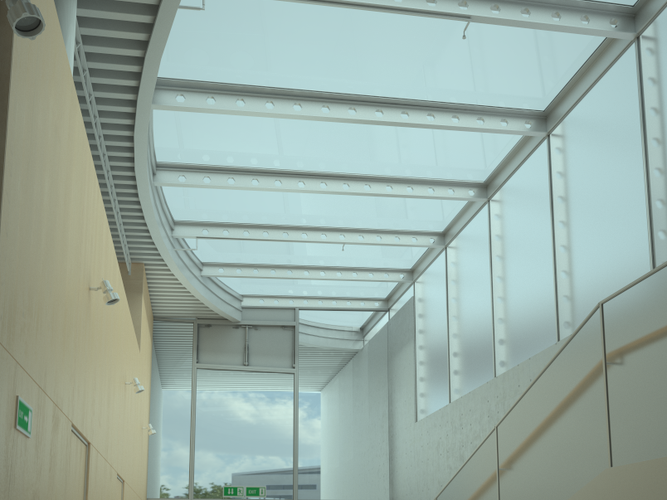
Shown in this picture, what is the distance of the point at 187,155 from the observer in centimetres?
934

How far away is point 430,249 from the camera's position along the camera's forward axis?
12.5m

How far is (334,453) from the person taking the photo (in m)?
13.6

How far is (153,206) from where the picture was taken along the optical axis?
953cm

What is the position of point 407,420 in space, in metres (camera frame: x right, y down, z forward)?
(1.37, 3.10, 12.79)

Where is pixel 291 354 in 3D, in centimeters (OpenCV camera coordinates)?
(-85, 206, 1426)

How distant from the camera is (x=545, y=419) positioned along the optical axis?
469 cm

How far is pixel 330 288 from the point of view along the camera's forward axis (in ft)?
47.0

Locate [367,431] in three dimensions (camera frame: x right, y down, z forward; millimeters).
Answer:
(663, 3577, 13867)

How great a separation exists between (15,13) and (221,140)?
20.4 ft

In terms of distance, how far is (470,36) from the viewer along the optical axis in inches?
297

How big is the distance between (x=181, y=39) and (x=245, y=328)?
7704 mm

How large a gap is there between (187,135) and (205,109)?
3.26 feet

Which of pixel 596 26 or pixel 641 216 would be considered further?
pixel 596 26

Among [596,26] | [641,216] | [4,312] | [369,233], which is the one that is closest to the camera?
[4,312]

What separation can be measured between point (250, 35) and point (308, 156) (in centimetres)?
231

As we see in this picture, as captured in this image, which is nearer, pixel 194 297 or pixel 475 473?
pixel 475 473

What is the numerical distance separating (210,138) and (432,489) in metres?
6.29

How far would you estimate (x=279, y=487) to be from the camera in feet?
42.9

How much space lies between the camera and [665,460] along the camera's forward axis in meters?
3.38

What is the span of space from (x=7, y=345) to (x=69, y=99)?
6.97 feet

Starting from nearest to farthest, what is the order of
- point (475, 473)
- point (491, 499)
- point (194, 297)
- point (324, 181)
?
1. point (491, 499)
2. point (475, 473)
3. point (324, 181)
4. point (194, 297)

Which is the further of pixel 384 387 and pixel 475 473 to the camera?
pixel 384 387
